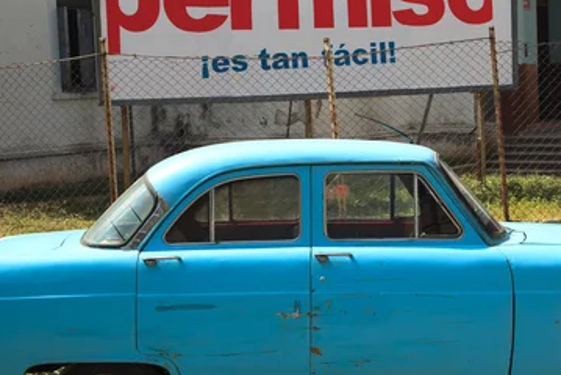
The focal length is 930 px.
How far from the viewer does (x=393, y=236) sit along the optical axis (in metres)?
4.71

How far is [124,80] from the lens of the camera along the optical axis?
1013cm

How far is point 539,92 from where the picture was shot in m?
17.0

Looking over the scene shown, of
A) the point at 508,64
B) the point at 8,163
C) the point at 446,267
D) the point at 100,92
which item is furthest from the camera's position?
the point at 8,163

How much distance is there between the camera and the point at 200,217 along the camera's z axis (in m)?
4.74

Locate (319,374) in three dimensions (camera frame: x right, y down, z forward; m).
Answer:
(0.19, 0.92, 4.58)

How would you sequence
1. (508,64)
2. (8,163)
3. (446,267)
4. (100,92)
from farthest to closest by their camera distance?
(8,163)
(508,64)
(100,92)
(446,267)

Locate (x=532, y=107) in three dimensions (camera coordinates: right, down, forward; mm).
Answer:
(4413, -1411, 15982)

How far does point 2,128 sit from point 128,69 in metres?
4.92

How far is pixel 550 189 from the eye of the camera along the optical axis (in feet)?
37.0

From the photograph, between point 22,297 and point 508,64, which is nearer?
point 22,297

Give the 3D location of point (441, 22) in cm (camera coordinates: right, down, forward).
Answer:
(186, -191, 1059)

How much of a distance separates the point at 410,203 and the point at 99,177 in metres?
11.2

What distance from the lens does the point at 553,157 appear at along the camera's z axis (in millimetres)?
14347

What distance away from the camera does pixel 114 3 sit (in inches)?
400

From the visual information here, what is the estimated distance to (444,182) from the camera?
15.5ft

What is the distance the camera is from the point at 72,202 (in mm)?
12674

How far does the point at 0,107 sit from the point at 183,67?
16.7 feet

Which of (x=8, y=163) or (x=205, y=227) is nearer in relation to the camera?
(x=205, y=227)

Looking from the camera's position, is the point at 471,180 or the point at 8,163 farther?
the point at 8,163

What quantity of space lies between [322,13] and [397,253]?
6373mm

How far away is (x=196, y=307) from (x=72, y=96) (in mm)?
11212

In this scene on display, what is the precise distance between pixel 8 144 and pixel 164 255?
10.4 m
